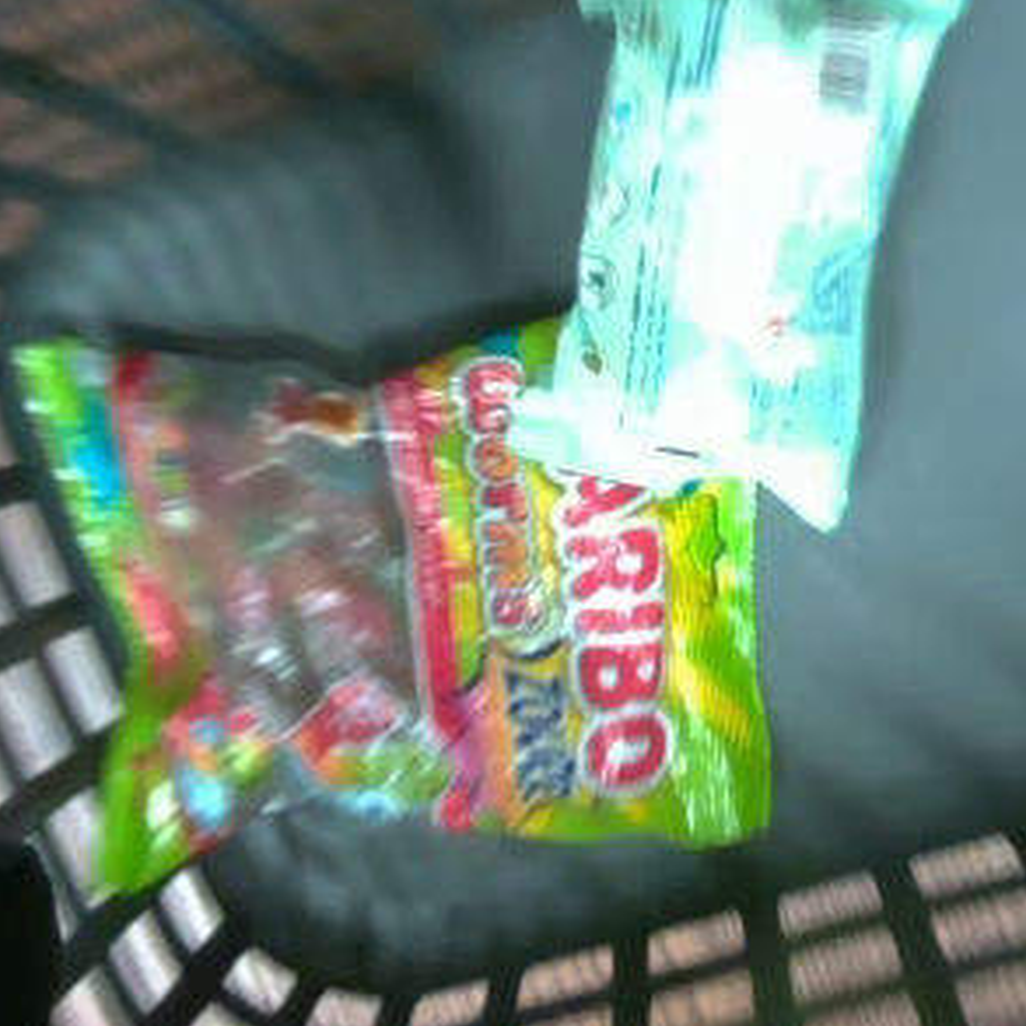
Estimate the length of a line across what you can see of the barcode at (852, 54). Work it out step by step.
Actual span ≈ 2.1 cm
Edge pixels: (848, 110), (855, 16)
Apparent span = √((855 - 848)² + (110 - 16)²) = 94 px
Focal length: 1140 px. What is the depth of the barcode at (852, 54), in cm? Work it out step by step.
Depth = focal length × actual span / apparent span = 1140 × 2.1 / 94 = 25.5 cm
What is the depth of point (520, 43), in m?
0.273
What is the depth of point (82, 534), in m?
0.290
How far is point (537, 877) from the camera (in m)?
0.317
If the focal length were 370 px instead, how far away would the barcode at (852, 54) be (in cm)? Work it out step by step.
Depth = focal length × actual span / apparent span = 370 × 2.1 / 94 = 8.3 cm
